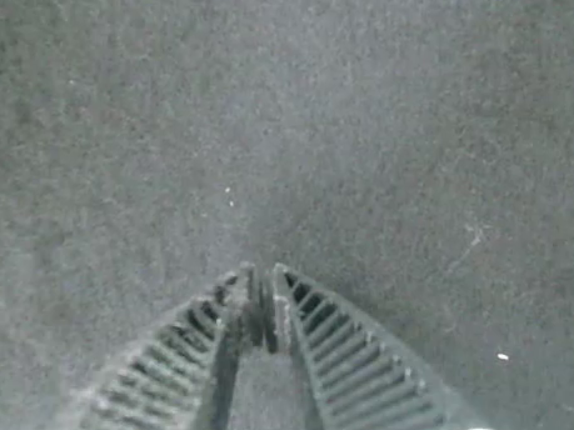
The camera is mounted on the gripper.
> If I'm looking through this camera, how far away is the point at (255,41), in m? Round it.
about 0.13 m
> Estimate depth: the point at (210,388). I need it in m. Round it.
about 0.09 m
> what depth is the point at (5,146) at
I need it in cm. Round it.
about 13 cm
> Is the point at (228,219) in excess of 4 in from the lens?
yes
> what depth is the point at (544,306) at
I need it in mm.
about 137 mm
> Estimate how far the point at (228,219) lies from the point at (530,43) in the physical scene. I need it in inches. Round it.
about 3 in
